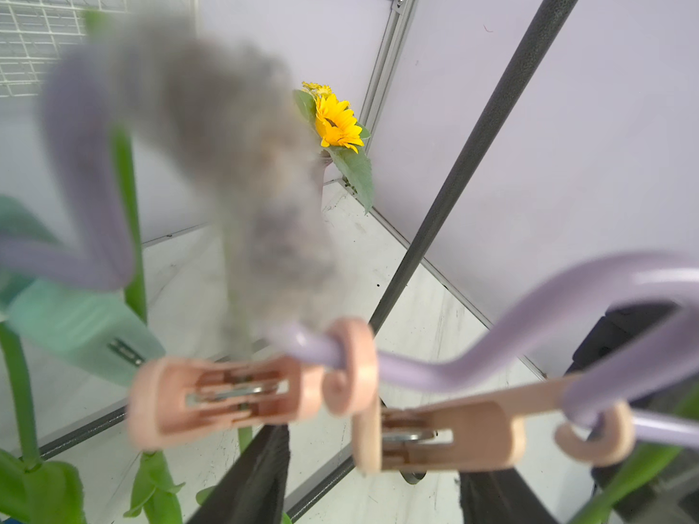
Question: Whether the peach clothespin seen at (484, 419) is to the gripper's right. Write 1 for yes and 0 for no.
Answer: 1

